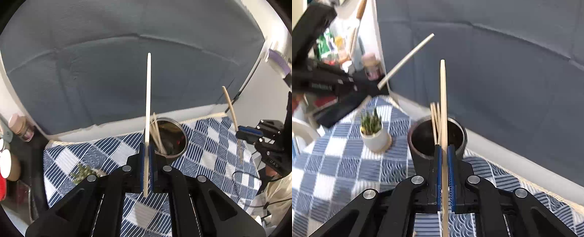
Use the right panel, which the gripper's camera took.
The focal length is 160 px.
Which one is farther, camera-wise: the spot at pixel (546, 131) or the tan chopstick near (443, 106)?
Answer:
The spot at pixel (546, 131).
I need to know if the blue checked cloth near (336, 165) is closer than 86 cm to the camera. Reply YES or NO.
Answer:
YES.
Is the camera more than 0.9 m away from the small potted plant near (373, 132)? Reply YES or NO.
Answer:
NO.
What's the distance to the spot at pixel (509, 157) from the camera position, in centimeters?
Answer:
41.5 cm.
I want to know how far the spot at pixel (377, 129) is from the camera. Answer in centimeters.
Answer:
38.4 cm.
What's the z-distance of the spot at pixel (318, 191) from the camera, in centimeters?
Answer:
30.9 cm.
